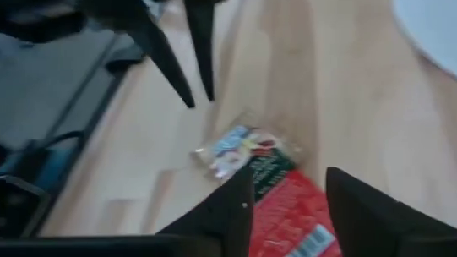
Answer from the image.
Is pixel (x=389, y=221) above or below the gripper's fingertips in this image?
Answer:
below
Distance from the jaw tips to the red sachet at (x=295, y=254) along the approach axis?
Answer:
3.0 centimeters
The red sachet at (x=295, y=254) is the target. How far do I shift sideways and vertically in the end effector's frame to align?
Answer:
0.8 centimeters right and 7.0 centimeters down
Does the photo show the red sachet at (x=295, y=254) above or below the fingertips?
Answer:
below
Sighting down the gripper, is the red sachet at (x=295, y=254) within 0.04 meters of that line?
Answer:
no
